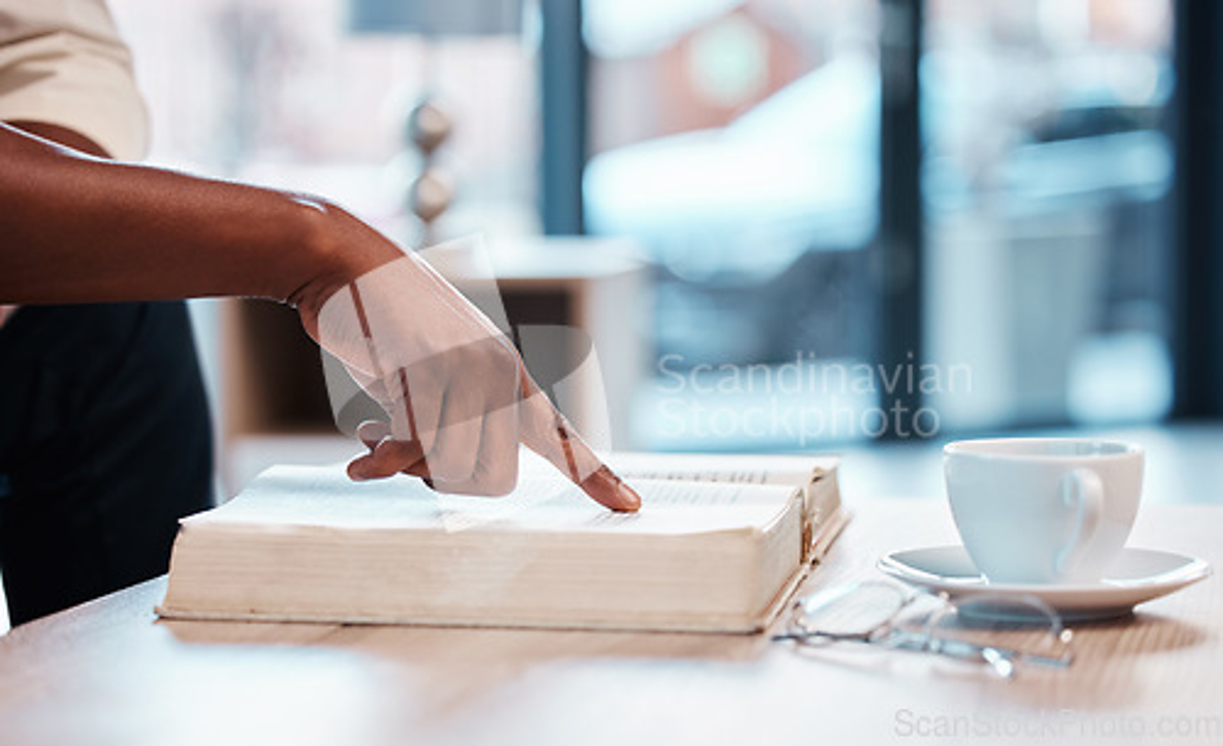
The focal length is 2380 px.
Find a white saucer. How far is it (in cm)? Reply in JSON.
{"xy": [1062, 598], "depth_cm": 103.7}
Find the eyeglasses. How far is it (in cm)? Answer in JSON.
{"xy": [935, 624], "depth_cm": 105.6}
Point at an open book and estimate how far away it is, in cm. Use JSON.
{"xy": [514, 546], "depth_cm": 105.8}
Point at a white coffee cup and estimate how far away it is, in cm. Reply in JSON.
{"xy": [1043, 505], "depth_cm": 106.0}
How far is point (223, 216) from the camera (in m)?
1.106
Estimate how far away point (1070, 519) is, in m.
1.059
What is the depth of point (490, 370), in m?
1.107
